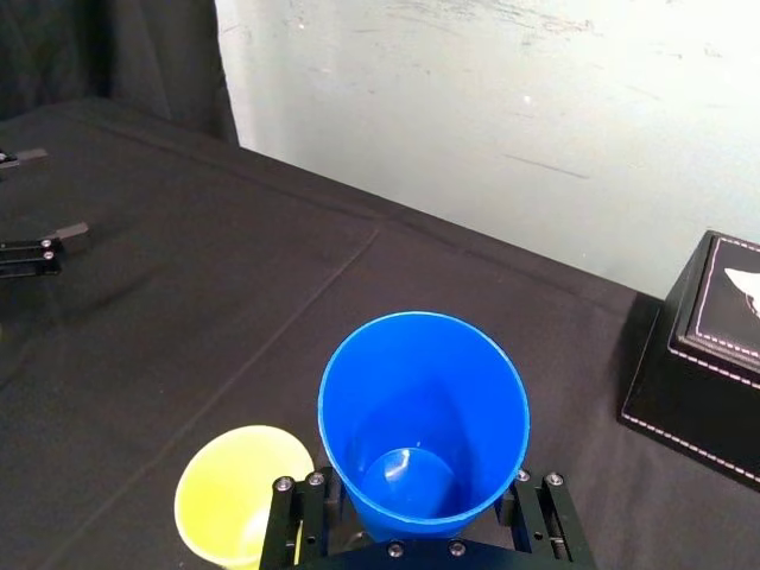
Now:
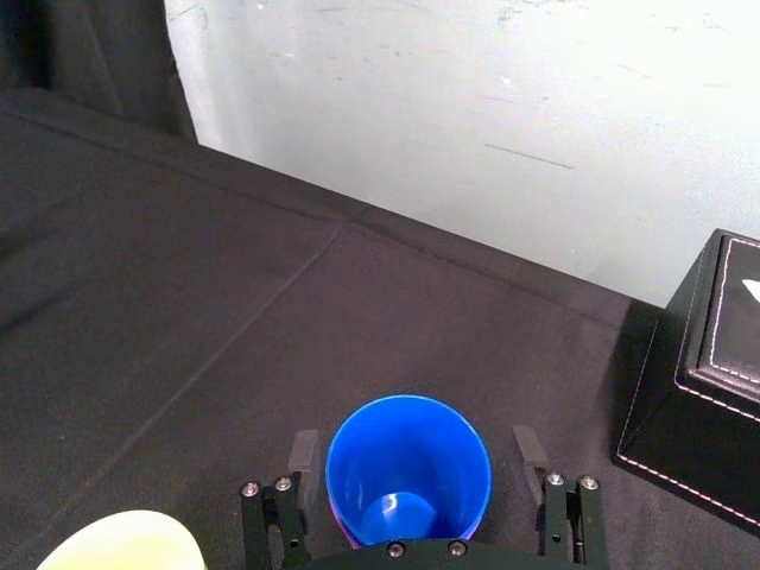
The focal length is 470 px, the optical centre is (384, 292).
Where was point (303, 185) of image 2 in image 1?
[346, 189]
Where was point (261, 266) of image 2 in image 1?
[315, 257]
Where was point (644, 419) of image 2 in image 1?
[644, 382]
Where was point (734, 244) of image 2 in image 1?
[722, 242]
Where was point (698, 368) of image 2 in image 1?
[687, 335]
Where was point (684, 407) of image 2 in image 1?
[676, 370]
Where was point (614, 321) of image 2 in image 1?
[621, 309]
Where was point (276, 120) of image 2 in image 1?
[310, 129]
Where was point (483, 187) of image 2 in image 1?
[503, 194]
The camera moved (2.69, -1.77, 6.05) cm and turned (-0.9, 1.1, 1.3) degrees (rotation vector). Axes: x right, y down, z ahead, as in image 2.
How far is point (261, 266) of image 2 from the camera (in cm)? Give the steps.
Same point in image 1: (315, 257)
Lens distortion: small
With the camera's turn undone = (315, 257) rotated by (0.9, -1.1, -1.3) degrees = (305, 251)
Shift in x = 305 - 261 = 44 px
Pixels from centre = 305 - 384 = -79 px
Depth = (focal length * move right - pixels from centre * move ahead) / shift = (470 * 2.69 - (-79) * 6.05) / 44 = (1264.3 - (-477.95)) / 44 = 1742.25 / 44 = 39.6 cm
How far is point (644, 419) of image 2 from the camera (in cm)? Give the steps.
Same point in image 1: (644, 382)
Lens distortion: small
With the camera's turn undone = (644, 382) rotated by (0.9, -1.1, -1.3) degrees = (633, 368)
Shift in y = 368 - 419 = -51 px
Pixels from centre = 368 - 292 = 76 px
Depth = (focal length * move down - pixels from centre * move ahead) / shift = (470 * (-1.77) - 76 * 6.05) / (-51) = (-831.9 - 459.8) / (-51) = -1291.7 / (-51) = 25.3 cm
